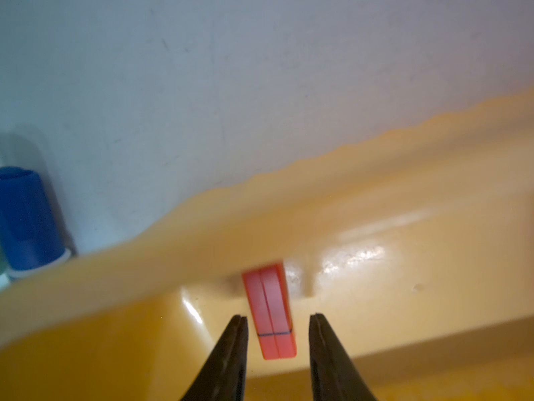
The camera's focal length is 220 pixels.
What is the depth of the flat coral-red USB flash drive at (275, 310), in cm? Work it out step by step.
Physical size ≈ 1.7 cm
Endpoints: (252, 314), (289, 308)
Size in pixels = sqrt((289 - 252)^2 + (314 - 308)^2) = 37 px
Depth = focal length * physical size / size in pixels = 220 * 1.7 / 37 = 10.1 cm
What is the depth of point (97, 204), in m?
0.09
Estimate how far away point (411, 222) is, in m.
0.09
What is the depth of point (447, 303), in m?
0.11
